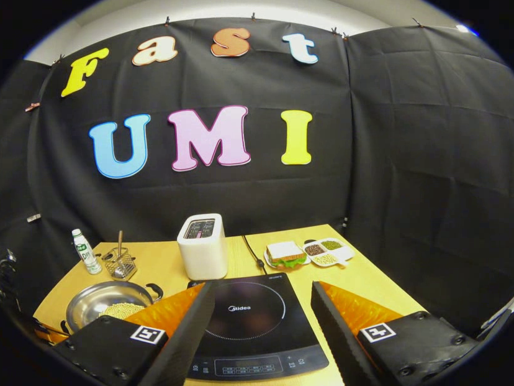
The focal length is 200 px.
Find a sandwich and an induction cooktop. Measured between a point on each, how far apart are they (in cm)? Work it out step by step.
Sandwich: pixel (287, 256), depth ≈ 59.5 cm
Induction cooktop: pixel (259, 343), depth ≈ 27.6 cm
Offset across the image ≈ 13.0 cm
Depth offset = 59.5 - 27.6 = 31.9 cm
Straight-line distance = √(offset across the image² + depth offset²) = √(13.0² + 31.9²) = 34.4 cm
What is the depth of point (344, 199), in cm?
113.3
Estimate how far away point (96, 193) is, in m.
0.756
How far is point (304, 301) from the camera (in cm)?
43.9
